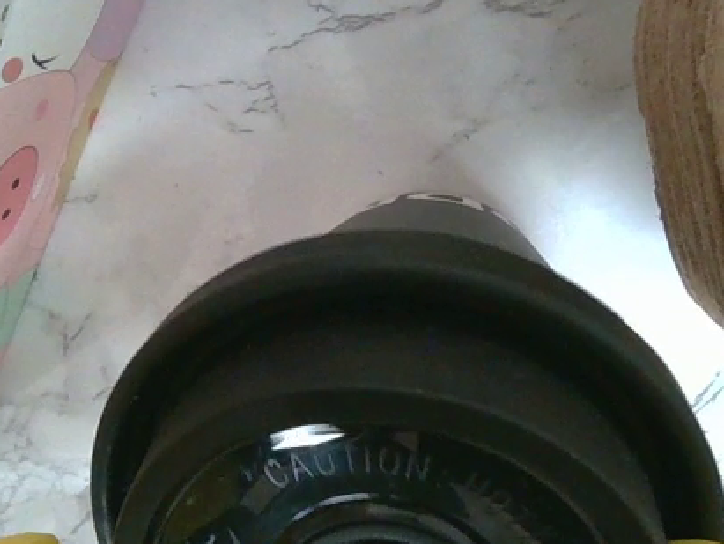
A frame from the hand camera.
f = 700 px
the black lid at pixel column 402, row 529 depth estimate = 0.076 m
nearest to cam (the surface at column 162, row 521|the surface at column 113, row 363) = The surface at column 162, row 521
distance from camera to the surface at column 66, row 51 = 0.161 m
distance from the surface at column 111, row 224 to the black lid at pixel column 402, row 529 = 0.157 m
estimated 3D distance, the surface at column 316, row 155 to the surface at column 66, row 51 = 0.067 m
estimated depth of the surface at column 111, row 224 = 0.206 m
